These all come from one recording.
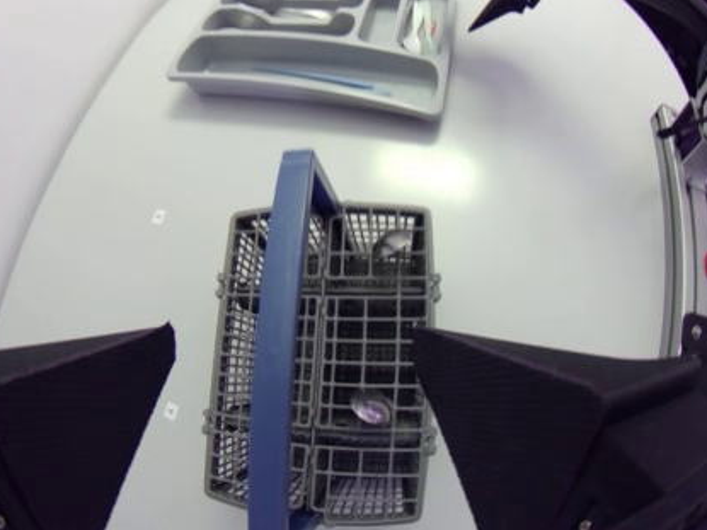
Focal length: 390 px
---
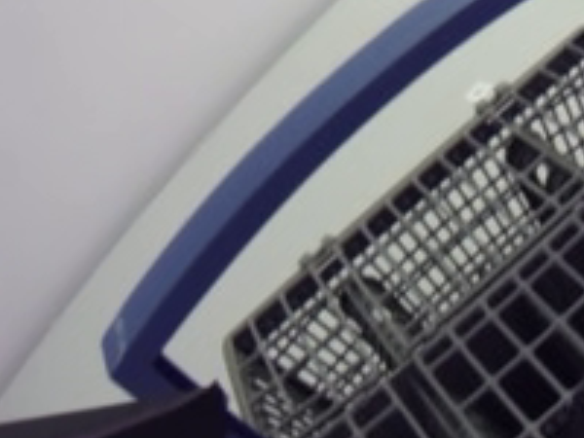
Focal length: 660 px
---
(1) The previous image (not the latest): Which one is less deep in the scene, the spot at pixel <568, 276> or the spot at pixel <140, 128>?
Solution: spot at pixel <568, 276>
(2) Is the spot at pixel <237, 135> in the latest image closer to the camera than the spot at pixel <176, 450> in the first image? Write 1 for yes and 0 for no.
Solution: 0
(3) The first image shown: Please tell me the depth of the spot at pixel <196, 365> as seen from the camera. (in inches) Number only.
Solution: 14.6
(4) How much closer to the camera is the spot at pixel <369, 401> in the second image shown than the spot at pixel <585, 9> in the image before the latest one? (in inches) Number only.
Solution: 9.7
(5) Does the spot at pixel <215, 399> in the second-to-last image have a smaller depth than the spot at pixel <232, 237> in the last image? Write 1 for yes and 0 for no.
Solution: 0
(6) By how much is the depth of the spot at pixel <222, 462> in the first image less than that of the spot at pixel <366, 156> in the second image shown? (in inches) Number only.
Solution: 10.2
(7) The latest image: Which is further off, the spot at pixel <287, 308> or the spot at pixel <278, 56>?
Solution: spot at pixel <278, 56>
